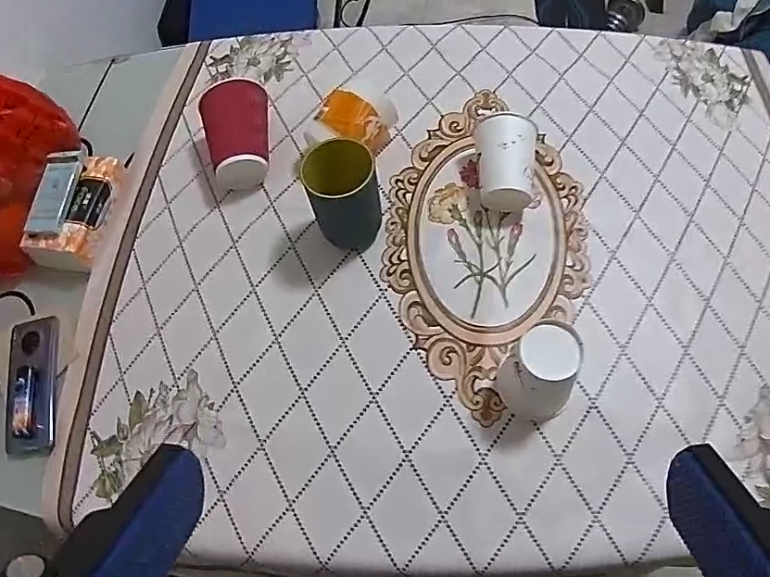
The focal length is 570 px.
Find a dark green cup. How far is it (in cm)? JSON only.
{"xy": [337, 172], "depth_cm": 53.3}
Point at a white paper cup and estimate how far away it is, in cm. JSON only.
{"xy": [502, 135], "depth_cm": 56.7}
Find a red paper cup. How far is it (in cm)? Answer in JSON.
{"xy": [234, 106], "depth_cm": 58.7}
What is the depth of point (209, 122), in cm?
58.8
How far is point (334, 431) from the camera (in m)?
0.494
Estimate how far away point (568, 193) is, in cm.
60.8
